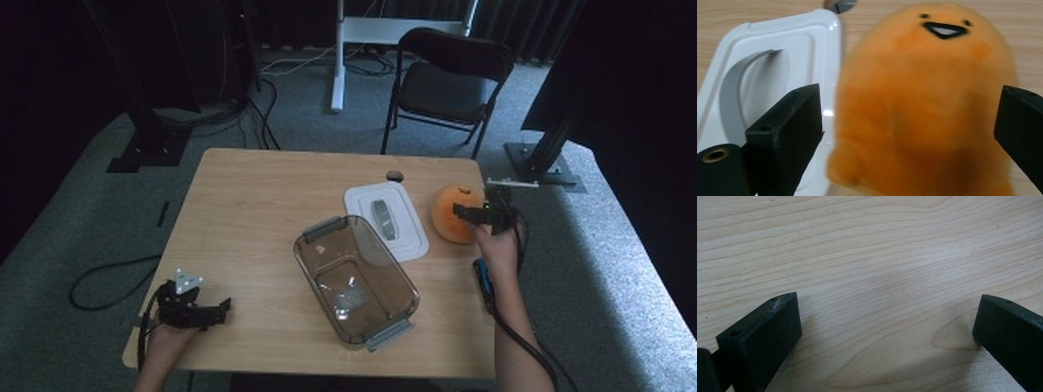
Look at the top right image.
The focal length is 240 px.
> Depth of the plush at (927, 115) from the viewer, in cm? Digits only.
12.4
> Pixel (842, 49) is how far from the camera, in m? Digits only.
0.278
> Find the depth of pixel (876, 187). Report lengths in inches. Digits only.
5.2
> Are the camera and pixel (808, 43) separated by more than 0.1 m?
yes
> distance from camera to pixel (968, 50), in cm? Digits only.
13.2
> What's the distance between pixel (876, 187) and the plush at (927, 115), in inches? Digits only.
1.9
